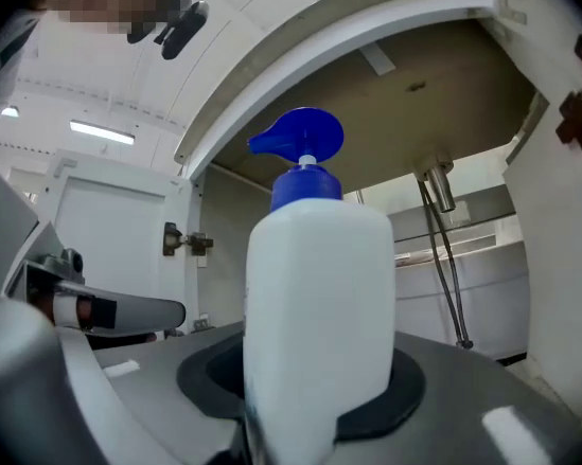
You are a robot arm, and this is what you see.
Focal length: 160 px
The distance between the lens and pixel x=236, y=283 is 371 millimetres.
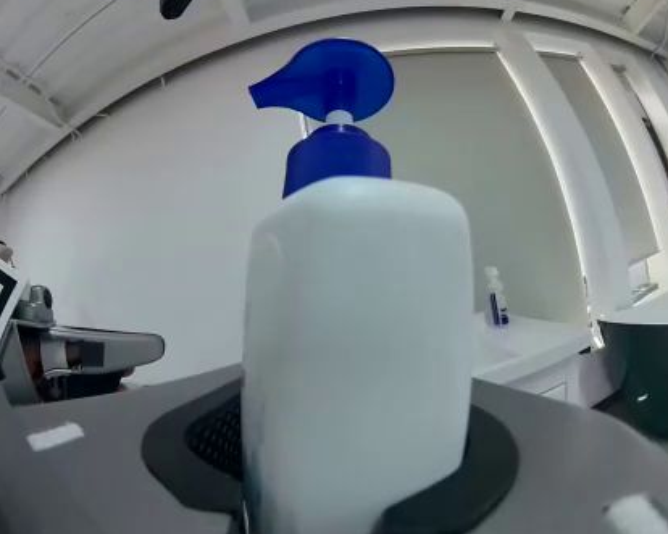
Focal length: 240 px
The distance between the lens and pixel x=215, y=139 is 1156 millimetres.
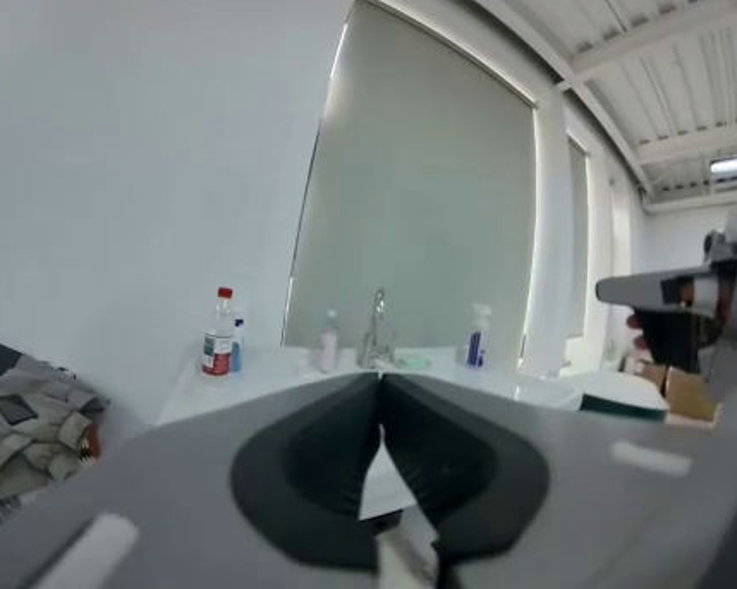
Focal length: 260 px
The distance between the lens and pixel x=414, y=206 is 1060 millimetres.
